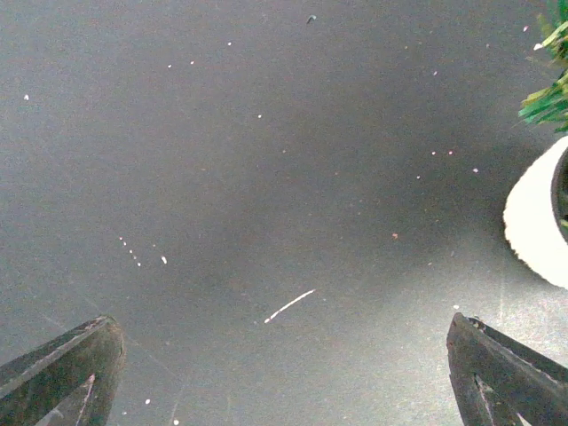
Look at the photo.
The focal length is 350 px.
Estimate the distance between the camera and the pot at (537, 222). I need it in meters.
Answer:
0.196 m.
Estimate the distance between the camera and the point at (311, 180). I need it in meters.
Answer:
0.265 m.
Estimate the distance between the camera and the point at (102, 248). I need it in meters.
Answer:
0.273 m.
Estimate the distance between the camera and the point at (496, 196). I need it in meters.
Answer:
0.247 m.
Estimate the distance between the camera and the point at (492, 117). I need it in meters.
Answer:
0.258 m.
